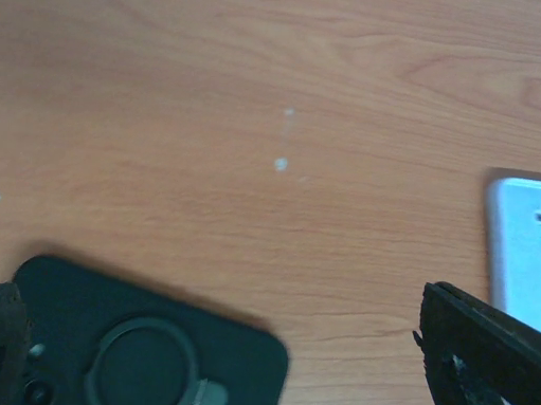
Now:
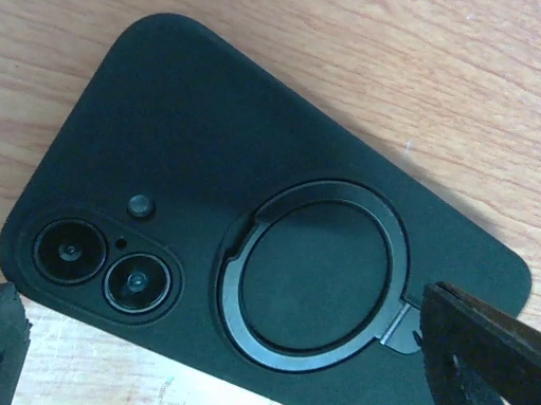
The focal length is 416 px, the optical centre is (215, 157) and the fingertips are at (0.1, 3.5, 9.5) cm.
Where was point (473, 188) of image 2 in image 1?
[243, 300]
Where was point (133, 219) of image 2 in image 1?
[33, 359]
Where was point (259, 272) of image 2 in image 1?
[106, 377]
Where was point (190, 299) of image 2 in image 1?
[68, 401]
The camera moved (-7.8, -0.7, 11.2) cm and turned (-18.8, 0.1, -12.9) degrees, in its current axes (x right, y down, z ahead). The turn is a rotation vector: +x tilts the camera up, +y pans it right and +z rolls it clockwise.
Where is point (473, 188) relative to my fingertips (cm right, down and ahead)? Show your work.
In image 1: (243, 300)
Lens distortion: small
Without the rotation = (243, 300) rotated by (18.8, -0.1, 12.9) degrees = (225, 162)
Shift in x = 225 - 473 = -248 px
Pixels from centre = 225 - 215 = 10 px
Depth = (focal length * move right - pixels from centre * move ahead) / shift = (416 * (-7.8) - 10 * 11.2) / (-248) = (-3244.8 - 112) / (-248) = -3356.8 / (-248) = 13.5 cm
Right of the camera = (x - centre x) * depth / focal length = (473 - 215) * 13.5 / 416 = 8.4 cm
Down from the camera = (y - centre y) * depth / focal length = (188 - 157) * 13.5 / 416 = 1.0 cm
Offset = (right, down, depth) - fingertips = (8.4, 1.0, 13.5) - (0.1, 3.5, 9.5) = (8.3, -2.5, 4.0) cm
Would the fingertips close on that exact spot? no
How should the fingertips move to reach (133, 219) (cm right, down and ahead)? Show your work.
In image 1: (33, 359)
Lens distortion: small
Without the rotation = (33, 359) rotated by (18.8, -0.1, 12.9) degrees = (24, 169)
Shift in x = 24 - 133 = -109 px
Pixels from centre = 24 - 215 = -191 px
Depth = (focal length * move right - pixels from centre * move ahead) / shift = (416 * (-7.8) - (-191) * 11.2) / (-109) = (-3244.8 - (-2139.2)) / (-109) = -1105.6 / (-109) = 10.1 cm
Right of the camera = (x - centre x) * depth / focal length = (133 - 215) * 10.1 / 416 = -2.0 cm
Down from the camera = (y - centre y) * depth / focal length = (219 - 157) * 10.1 / 416 = 1.5 cm
Offset = (right, down, depth) - fingertips = (-2.0, 1.5, 10.1) - (0.1, 3.5, 9.5) = (-2.1, -2.0, 0.6) cm
Would the fingertips close on that exact spot? maybe
